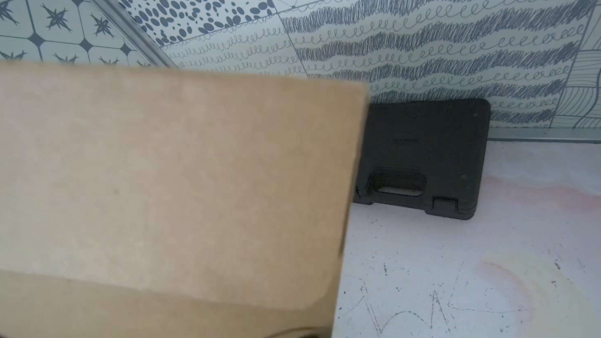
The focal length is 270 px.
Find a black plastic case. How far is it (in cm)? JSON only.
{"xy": [424, 140], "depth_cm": 46.0}
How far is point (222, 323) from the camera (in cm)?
9.0
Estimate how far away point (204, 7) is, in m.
0.522
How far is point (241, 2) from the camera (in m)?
0.481
